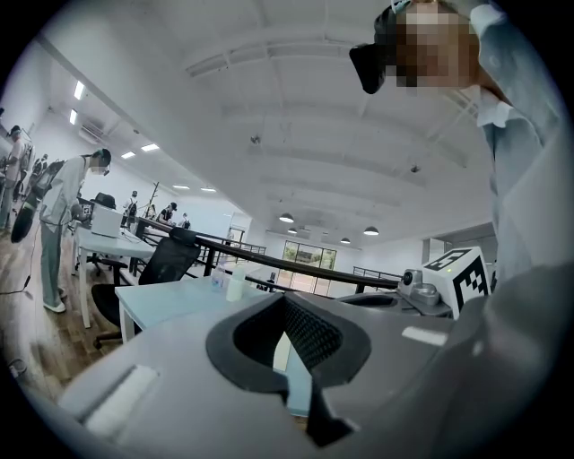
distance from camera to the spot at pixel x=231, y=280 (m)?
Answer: 0.67 meters
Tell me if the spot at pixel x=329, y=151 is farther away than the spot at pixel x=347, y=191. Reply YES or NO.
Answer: NO
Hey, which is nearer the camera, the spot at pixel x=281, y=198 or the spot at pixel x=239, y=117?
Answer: The spot at pixel x=239, y=117
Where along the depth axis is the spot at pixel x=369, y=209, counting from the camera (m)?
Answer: 5.08 meters
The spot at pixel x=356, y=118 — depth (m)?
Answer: 2.01 meters
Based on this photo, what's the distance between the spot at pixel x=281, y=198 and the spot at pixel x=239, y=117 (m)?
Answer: 3.86 meters
